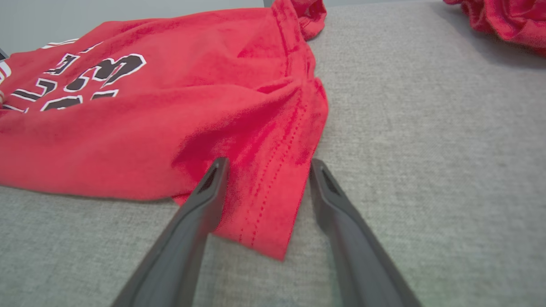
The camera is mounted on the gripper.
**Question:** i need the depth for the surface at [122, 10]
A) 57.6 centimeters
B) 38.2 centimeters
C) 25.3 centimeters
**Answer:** A

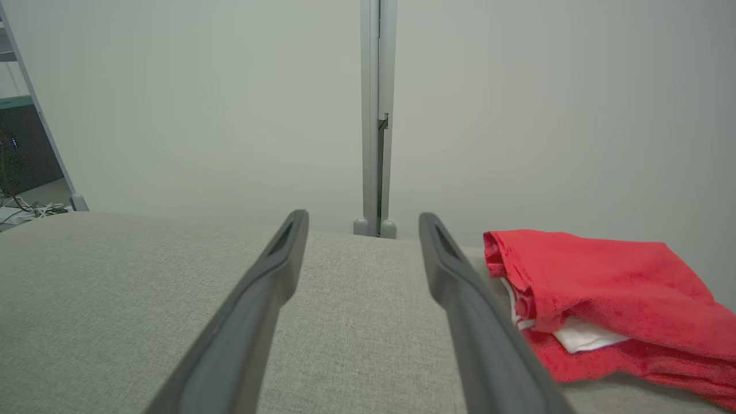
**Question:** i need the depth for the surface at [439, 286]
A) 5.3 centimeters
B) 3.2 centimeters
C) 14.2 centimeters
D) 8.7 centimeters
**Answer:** D

